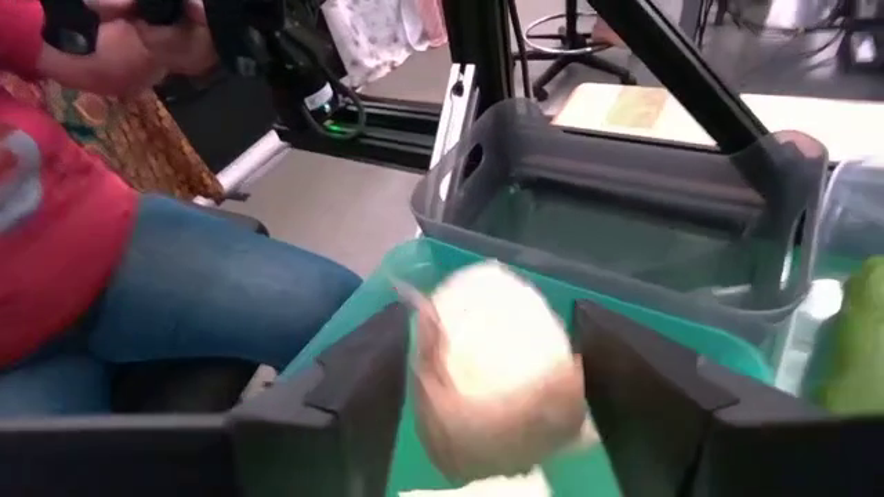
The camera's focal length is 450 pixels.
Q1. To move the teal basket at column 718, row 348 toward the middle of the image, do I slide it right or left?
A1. left

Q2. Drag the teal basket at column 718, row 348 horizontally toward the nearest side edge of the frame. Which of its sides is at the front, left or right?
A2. right

